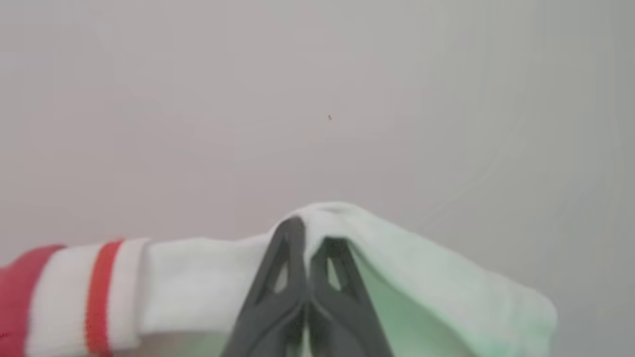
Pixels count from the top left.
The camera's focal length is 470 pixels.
Prompt: Estimate how far from the lens the point at <229, 229> is.
(A) 524 mm
(B) 1265 mm
(C) 338 mm
(D) 815 mm
Response: C

Prompt: Who's closer to the camera, the point at <632, 349> or the point at <246, 21>?
(A) the point at <632, 349>
(B) the point at <246, 21>
Response: B

Prompt: Work out how far the point at <537, 278> is from the camera's viewpoint.
(A) 181 mm
(B) 353 mm
Response: B

Prompt: please estimate depth for the point at <365, 103>
(A) 162 mm
(B) 314 mm
Response: B

Prompt: is the point at <247, 170> closer than 500 mm to the camera
(A) Yes
(B) No
Response: A

Prompt: What's the range from the camera to the point at <319, 81>?
(A) 70 mm
(B) 646 mm
(C) 147 mm
(D) 308 mm
Response: D

